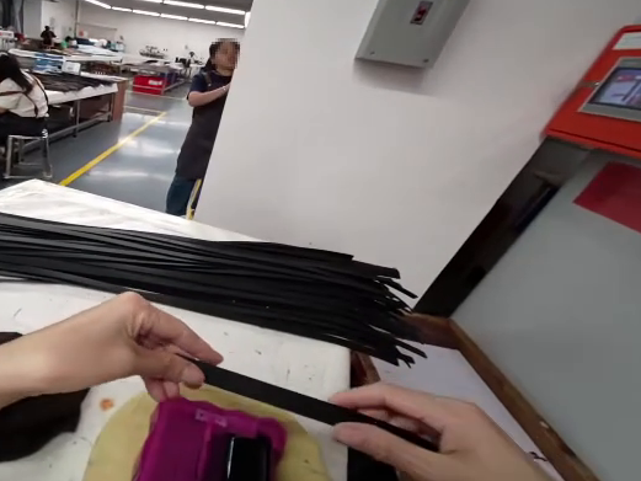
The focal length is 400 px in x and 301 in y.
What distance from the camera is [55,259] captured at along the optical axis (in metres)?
0.52

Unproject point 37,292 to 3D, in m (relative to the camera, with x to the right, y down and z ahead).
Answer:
(-0.373, 0.100, 0.463)

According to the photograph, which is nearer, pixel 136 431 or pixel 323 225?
pixel 136 431

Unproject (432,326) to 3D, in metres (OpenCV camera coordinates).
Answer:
(0.310, 0.340, 1.481)

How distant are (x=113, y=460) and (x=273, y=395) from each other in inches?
6.05

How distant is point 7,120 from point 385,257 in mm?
2596

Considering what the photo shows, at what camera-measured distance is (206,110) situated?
6.681 feet

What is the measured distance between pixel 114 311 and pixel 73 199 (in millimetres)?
631

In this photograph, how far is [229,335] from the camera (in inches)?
21.45

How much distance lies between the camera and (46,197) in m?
0.69

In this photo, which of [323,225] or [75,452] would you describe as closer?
[75,452]

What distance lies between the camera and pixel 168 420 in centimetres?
32.4

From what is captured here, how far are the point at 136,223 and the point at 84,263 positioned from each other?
207 millimetres

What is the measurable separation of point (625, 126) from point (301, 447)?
1026 millimetres

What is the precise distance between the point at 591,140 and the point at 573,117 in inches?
3.34

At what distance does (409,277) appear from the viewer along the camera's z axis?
58.85 inches

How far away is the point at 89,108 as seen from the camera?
13.691 feet

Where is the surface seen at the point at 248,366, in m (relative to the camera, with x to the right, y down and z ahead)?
(-0.092, 0.199, 0.507)

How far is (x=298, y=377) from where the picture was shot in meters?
0.52

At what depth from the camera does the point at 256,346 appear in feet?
1.78
